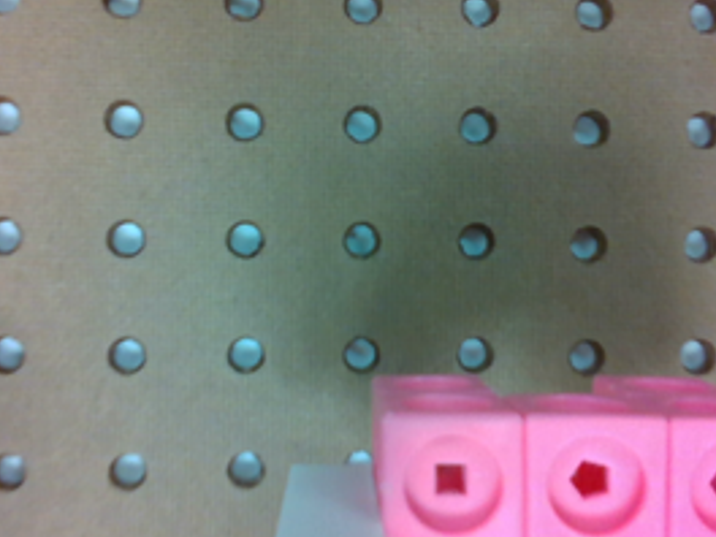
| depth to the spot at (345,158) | 18.2 cm |
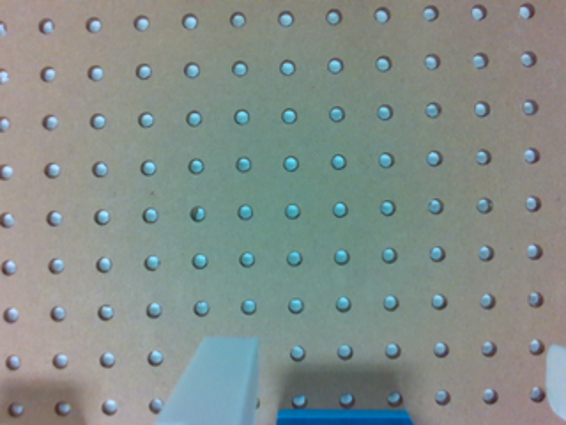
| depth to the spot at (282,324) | 29.2 cm |
